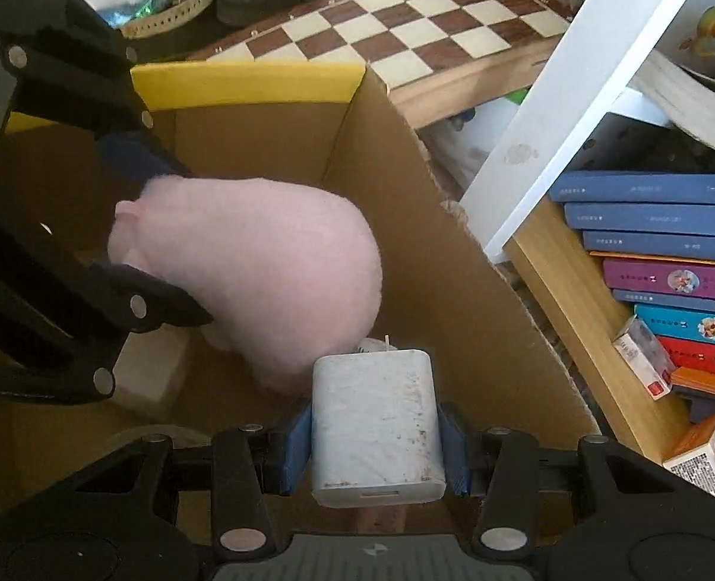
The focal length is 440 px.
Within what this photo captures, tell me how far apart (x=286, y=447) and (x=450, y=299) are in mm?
102

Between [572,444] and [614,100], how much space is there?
186 mm

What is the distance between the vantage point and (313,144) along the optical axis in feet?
0.791

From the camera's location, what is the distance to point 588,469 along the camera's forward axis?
0.070 meters

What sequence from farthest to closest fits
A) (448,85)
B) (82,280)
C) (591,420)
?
1. (448,85)
2. (591,420)
3. (82,280)

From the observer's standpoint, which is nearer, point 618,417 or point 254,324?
point 254,324

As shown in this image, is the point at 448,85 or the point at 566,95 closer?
the point at 566,95

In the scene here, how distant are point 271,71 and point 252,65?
1.0 cm

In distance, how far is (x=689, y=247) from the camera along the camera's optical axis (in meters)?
0.234

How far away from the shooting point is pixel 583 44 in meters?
0.184

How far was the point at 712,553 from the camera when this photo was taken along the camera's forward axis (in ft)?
0.128

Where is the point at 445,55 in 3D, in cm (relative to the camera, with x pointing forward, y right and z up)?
(25.5, 5.5, 15.3)

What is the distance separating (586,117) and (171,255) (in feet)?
0.687

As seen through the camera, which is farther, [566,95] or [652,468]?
[566,95]

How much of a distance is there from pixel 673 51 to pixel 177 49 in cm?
39.5

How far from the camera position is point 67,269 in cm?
9.0

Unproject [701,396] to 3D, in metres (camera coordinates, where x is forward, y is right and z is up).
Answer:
(0.231, 0.236, -0.071)

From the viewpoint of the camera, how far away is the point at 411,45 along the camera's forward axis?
263mm

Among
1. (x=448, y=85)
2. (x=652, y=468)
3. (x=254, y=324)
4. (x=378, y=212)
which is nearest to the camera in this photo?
(x=652, y=468)

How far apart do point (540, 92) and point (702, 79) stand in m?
0.100

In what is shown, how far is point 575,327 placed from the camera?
26.4cm

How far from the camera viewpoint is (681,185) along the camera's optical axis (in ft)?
0.758

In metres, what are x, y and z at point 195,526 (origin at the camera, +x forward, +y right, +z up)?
(0.167, -0.073, -0.103)
